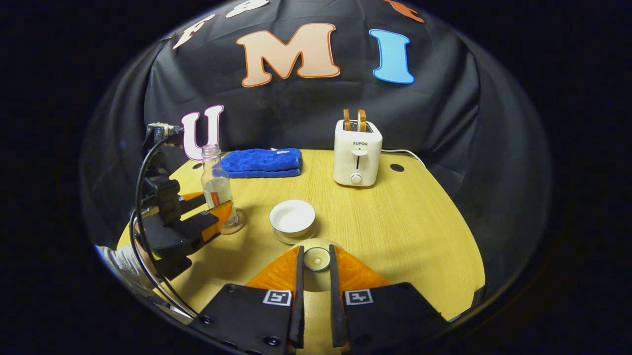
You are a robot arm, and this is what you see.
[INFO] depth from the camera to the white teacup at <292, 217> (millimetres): 300
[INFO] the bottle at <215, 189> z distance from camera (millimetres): 246
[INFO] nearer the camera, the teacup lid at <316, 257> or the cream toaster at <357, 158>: teacup lid
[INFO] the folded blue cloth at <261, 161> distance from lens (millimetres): 550
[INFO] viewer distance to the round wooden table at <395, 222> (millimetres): 318
